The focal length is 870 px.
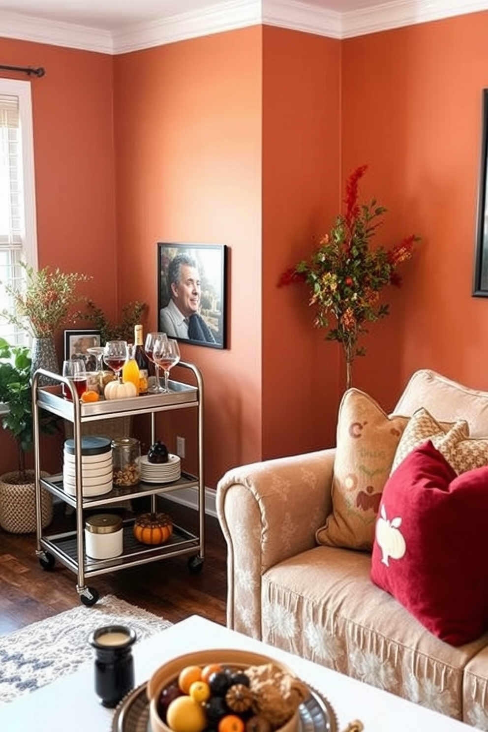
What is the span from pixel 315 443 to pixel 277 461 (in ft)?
4.80

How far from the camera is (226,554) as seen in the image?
155 inches

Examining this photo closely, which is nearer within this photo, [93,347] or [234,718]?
[234,718]

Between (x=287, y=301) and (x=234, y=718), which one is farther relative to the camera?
(x=287, y=301)

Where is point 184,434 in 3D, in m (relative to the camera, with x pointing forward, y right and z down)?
(4.48, -0.30, 0.35)

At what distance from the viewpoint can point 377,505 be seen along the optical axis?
2.64 meters

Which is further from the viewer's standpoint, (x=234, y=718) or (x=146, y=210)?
(x=146, y=210)

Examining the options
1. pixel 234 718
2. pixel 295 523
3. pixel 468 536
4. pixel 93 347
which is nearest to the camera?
pixel 234 718

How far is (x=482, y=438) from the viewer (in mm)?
2609

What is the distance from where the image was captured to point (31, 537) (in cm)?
412

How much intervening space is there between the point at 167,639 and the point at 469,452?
3.20 ft

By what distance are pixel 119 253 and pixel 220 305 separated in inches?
34.5

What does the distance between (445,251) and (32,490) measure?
2.18 m

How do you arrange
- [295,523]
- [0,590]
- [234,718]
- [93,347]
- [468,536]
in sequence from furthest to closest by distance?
[93,347] → [0,590] → [295,523] → [468,536] → [234,718]

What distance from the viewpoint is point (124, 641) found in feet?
5.93

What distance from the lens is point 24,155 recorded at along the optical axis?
4.28 m

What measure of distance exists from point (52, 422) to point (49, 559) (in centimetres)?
74

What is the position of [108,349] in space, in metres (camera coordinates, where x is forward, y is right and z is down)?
(3.56, -0.55, -0.07)

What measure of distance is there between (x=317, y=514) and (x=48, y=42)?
2816 mm

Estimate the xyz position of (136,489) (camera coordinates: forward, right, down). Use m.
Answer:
(3.58, -0.44, 0.51)

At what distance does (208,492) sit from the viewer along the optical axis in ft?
14.4

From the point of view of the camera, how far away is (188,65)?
413 centimetres

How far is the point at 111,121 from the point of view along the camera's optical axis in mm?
4598
